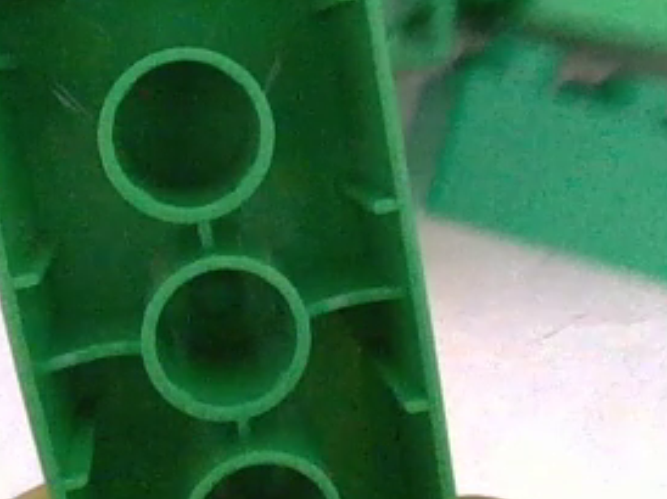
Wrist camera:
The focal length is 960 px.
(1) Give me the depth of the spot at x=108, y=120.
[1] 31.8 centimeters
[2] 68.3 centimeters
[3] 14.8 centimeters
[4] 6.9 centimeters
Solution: 4
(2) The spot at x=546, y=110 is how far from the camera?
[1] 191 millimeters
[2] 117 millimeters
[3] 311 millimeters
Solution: 2
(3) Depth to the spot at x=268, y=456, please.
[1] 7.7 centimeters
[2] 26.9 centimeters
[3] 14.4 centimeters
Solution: 1
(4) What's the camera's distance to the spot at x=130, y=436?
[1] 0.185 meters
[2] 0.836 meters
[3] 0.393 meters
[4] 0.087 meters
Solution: 4
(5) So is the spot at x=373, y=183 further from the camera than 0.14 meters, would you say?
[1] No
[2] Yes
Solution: 1
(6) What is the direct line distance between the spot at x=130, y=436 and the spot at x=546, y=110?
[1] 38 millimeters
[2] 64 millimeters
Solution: 2
